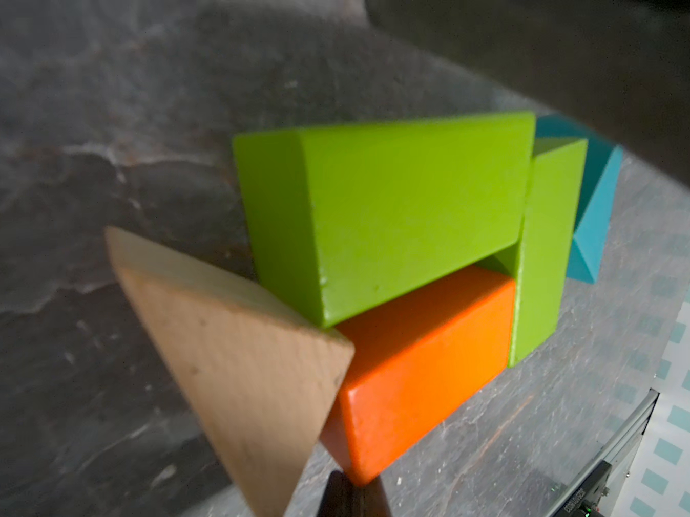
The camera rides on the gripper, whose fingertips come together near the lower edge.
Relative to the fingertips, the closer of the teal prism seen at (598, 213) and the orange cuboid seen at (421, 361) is the orange cuboid.
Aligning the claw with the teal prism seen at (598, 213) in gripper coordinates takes 3.3 inches to the right and 2.4 inches up.
